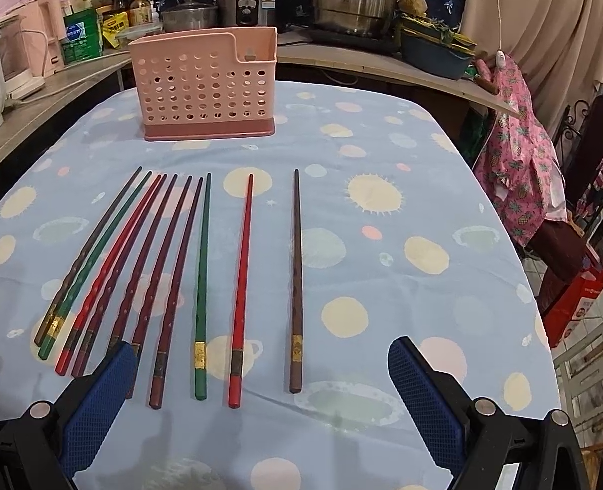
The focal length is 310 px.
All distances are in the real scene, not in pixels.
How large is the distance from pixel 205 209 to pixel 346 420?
22.3 centimetres

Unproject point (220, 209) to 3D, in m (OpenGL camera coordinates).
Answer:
(-0.078, 0.035, -0.294)

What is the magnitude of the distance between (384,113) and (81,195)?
0.488 metres

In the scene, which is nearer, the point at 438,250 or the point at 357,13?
the point at 438,250

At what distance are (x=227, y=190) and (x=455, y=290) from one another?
24.4 cm

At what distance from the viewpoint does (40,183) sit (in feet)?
1.008

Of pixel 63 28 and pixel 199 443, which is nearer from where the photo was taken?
pixel 199 443

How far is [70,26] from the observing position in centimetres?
50.1

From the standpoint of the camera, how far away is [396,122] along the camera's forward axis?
1.585 ft

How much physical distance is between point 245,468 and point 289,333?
9.9 cm

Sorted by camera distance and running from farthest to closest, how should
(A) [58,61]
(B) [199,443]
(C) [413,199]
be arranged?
(A) [58,61] > (C) [413,199] > (B) [199,443]

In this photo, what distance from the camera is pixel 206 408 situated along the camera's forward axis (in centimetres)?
16.9

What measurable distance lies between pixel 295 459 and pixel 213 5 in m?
1.125

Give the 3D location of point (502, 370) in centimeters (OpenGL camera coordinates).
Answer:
(16.9, -9.9, -20.1)

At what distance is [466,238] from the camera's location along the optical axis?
0.300 m

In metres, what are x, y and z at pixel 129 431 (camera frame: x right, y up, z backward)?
(-0.106, -0.119, -0.148)

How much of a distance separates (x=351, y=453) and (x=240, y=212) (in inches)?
8.99

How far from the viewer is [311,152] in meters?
0.379

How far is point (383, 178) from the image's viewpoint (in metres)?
0.355

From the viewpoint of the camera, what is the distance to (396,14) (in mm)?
790

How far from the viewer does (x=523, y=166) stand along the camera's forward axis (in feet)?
2.568

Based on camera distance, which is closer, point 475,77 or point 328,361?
point 328,361

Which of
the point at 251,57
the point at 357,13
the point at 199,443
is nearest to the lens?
the point at 199,443
